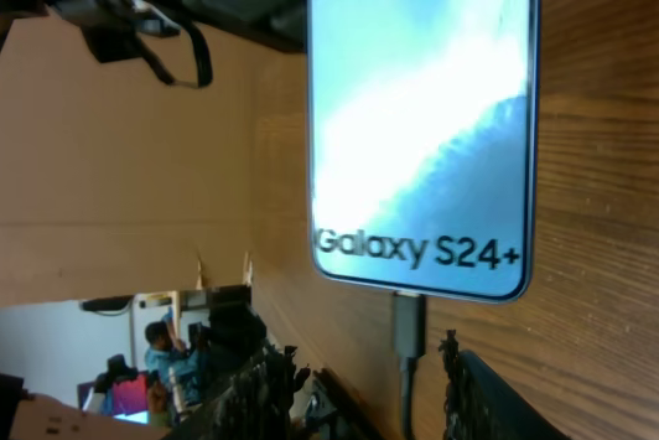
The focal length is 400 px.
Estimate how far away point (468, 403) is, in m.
0.079
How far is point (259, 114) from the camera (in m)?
0.822
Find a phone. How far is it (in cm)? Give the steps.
Pixel: (424, 63)
Opposite edges: (309, 151), (535, 151)
Span in the image = 535 − 309 = 226 px
True span ≈ 7.2 cm
Distance from the camera = focal length × true span ÷ span in the image = 400 × 7.2 ÷ 226 = 12.7 cm
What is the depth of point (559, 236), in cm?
26.4
